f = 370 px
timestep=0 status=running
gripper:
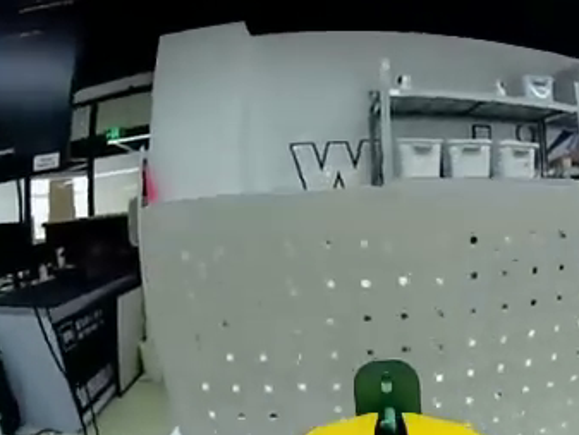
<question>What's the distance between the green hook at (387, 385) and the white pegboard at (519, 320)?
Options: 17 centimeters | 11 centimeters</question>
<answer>17 centimeters</answer>
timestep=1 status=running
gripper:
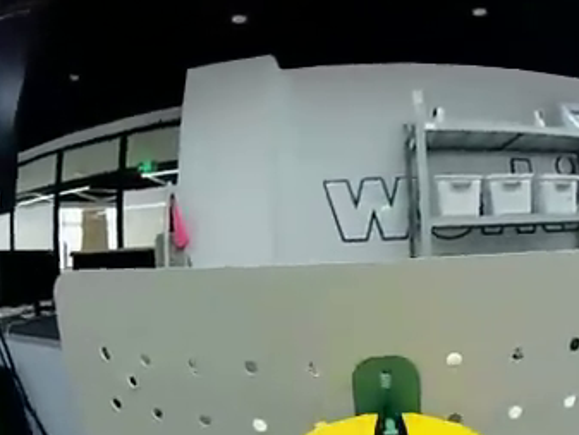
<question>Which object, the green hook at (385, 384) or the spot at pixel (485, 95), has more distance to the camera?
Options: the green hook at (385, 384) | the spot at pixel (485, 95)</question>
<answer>the spot at pixel (485, 95)</answer>
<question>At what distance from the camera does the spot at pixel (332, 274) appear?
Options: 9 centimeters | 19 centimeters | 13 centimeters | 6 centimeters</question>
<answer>13 centimeters</answer>
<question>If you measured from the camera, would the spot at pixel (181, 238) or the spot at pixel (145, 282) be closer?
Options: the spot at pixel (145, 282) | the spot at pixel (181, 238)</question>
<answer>the spot at pixel (145, 282)</answer>
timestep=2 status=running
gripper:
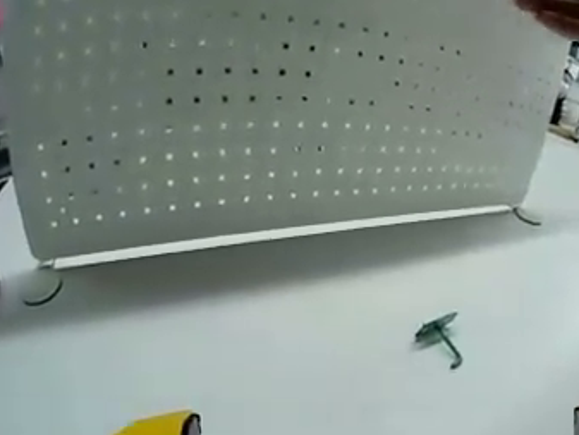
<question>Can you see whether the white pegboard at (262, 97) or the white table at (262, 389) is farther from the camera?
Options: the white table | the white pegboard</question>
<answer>the white pegboard</answer>
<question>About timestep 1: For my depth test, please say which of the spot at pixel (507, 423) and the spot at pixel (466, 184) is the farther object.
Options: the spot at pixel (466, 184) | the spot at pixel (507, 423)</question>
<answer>the spot at pixel (466, 184)</answer>
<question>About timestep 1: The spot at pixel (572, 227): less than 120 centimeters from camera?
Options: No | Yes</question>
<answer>No</answer>
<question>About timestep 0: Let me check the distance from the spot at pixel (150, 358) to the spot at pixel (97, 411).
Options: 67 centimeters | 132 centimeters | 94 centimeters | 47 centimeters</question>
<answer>67 centimeters</answer>
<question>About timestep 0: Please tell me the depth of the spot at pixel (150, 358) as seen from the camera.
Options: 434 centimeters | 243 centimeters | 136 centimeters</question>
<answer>243 centimeters</answer>
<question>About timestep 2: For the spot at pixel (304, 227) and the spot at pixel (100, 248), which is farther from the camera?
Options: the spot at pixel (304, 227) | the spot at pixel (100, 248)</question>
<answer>the spot at pixel (304, 227)</answer>
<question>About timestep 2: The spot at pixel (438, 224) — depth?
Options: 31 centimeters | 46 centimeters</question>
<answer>46 centimeters</answer>
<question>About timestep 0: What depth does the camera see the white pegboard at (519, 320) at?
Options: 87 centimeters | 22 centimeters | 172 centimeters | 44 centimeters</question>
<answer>22 centimeters</answer>
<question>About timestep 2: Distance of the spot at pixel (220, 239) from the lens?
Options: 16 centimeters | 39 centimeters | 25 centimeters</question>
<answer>39 centimeters</answer>
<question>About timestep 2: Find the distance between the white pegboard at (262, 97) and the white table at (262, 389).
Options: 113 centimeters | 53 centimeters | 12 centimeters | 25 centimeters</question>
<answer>25 centimeters</answer>
